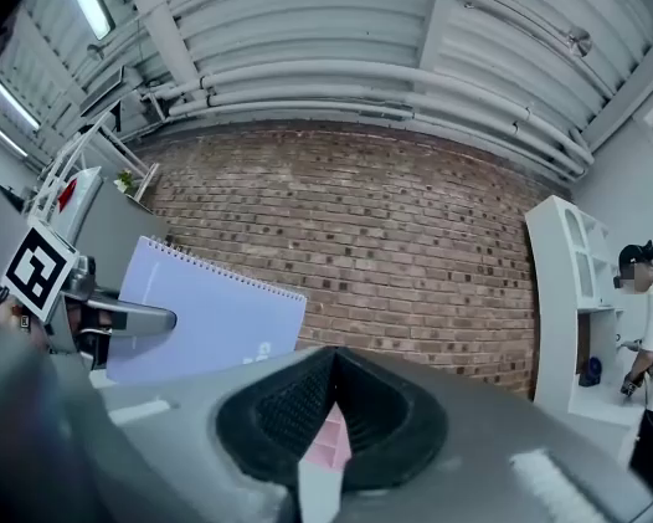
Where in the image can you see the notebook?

(x=205, y=316)

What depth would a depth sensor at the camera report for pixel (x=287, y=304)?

approx. 0.282 m

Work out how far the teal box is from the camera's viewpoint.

I'd need a view that shows the teal box, and this one doesn't.

